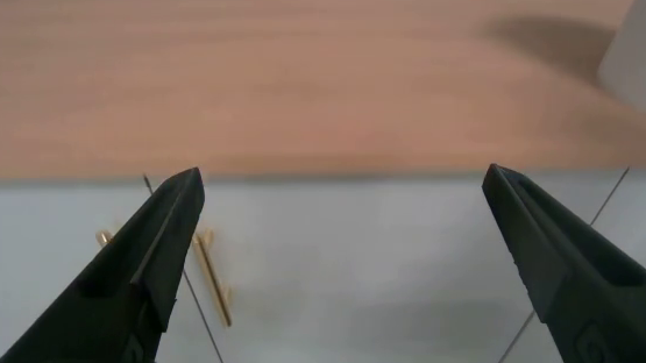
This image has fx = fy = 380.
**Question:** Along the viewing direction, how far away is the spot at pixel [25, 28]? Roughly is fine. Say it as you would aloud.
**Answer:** Five hundred three millimetres

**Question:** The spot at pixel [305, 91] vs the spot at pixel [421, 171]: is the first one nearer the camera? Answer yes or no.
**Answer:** No

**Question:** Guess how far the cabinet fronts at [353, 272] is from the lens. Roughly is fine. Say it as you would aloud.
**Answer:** Three hundred sixty-two millimetres

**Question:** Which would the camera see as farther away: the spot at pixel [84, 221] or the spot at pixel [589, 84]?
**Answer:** The spot at pixel [589, 84]

